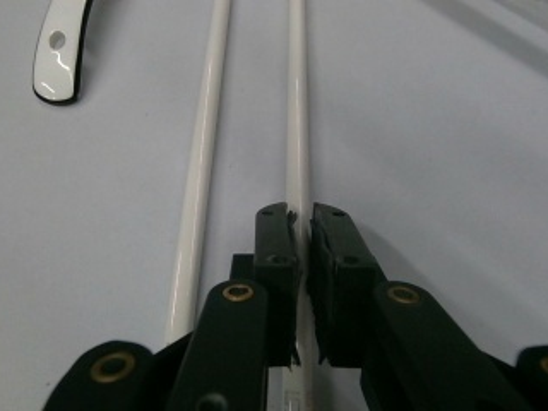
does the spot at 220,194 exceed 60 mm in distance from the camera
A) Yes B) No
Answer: A)
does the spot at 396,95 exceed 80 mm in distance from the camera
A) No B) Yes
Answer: B)
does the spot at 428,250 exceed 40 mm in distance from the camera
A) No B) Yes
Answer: B)
